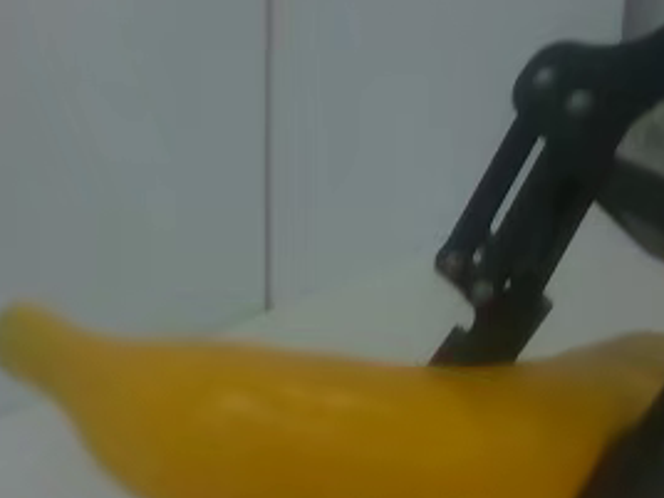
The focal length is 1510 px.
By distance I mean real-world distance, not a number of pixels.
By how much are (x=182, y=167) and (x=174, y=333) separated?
76 millimetres

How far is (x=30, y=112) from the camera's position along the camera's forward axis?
57.2 centimetres

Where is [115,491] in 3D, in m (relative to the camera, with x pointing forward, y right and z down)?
(0.525, -0.076, 0.086)

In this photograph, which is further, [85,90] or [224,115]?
[224,115]

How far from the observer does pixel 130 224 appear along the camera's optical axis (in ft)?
2.074

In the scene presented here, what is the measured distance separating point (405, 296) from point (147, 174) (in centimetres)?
18.1

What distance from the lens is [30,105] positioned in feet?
1.872

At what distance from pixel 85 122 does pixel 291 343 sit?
151 mm

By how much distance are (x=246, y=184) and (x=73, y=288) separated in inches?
4.68

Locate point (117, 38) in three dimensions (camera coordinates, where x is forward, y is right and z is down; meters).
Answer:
(0.605, -0.086, -0.085)

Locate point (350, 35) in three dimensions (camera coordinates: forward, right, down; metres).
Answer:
(0.745, 0.008, -0.103)

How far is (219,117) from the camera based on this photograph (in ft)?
2.201

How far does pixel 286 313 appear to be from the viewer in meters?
0.731

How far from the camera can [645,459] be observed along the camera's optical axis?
0.282 meters

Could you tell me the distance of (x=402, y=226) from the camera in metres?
0.824

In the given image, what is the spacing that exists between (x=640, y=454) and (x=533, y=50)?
0.645 meters

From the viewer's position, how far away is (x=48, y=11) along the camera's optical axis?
1.868 ft

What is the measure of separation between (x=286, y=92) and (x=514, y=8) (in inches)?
8.55

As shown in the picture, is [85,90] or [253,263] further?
[253,263]

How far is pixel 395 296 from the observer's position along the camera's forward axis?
0.764 meters
